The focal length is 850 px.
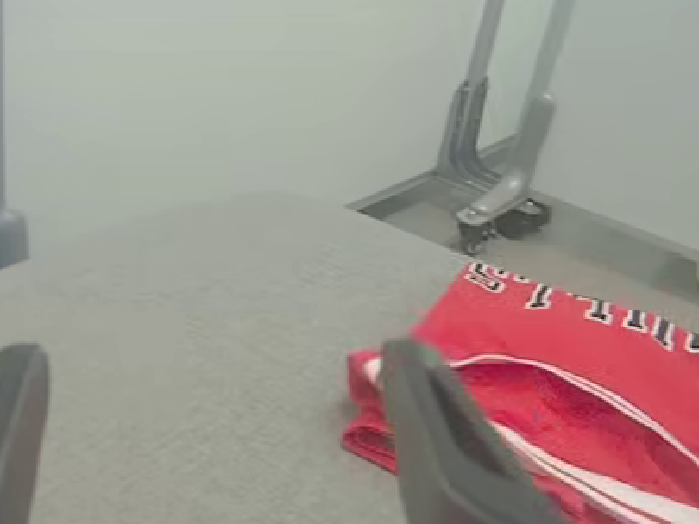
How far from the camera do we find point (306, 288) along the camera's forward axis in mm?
547

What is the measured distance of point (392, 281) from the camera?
0.578 meters

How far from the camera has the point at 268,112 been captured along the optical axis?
1.116 metres

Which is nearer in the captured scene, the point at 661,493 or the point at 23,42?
the point at 661,493

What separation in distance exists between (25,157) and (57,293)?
1.247 feet

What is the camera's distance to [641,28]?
1.426 meters

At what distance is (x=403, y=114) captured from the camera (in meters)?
1.414

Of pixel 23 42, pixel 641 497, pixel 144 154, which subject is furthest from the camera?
pixel 144 154

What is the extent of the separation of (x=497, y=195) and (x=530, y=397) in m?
1.151

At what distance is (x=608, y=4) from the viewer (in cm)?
144.4

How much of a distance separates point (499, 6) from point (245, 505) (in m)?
1.310

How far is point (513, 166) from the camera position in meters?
1.594

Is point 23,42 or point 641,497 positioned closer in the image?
point 641,497

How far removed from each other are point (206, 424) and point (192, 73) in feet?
2.142

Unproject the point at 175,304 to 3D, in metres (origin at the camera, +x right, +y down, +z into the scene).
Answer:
(-0.104, 0.026, 0.493)

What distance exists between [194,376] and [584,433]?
0.191m

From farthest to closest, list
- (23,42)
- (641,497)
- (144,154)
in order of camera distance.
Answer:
(144,154)
(23,42)
(641,497)

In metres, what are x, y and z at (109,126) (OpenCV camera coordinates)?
(-0.256, -0.143, 0.885)

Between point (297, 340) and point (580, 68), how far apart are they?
1150 millimetres

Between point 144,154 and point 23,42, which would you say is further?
point 144,154

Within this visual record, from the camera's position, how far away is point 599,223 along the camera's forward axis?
1502 mm

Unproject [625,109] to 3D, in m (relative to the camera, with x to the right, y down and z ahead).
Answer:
(0.444, -0.246, 1.476)

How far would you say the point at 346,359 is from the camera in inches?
18.75
